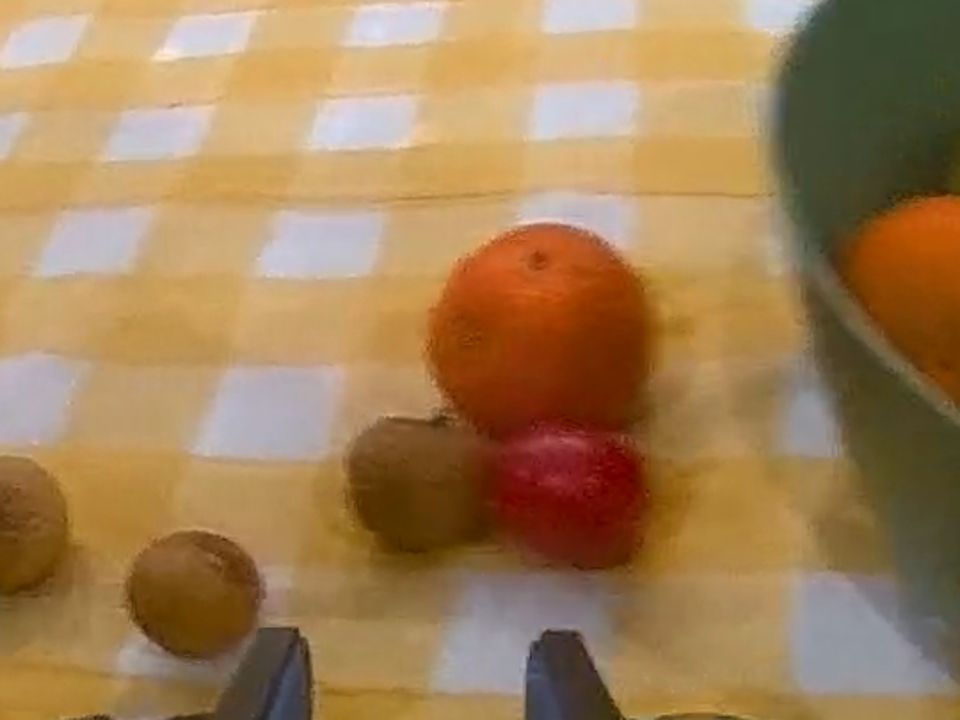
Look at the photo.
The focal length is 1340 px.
Viewing this image upside down (turned, not mirrored), which side of the red fruit at (564, 484) is the brown fruit at (189, 589) on, right or left?

right

Which way would a fan aimed from the brown fruit at (189, 589) at the red fruit at (564, 484) push the air, right or left as seen by the camera?

right

